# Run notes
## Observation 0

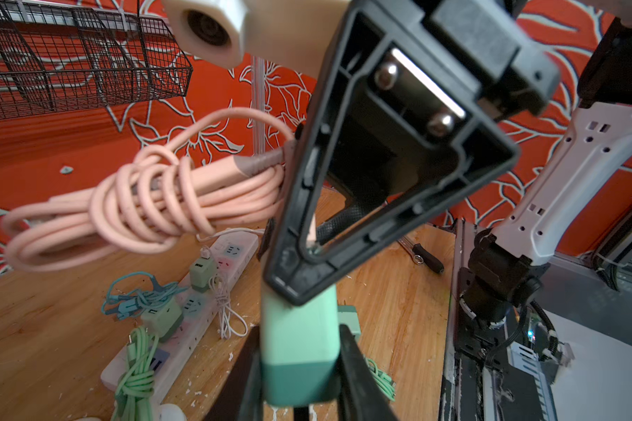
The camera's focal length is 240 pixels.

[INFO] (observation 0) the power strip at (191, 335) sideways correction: left by 6.1 inches
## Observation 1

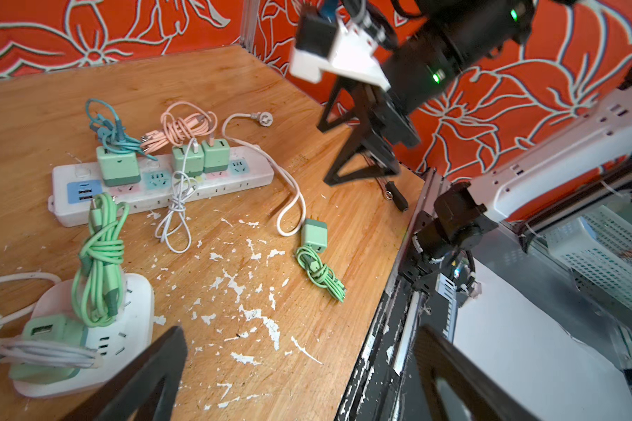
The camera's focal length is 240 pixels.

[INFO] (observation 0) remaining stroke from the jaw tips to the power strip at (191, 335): 6.5 inches
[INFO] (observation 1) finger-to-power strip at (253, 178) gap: 13.8 inches
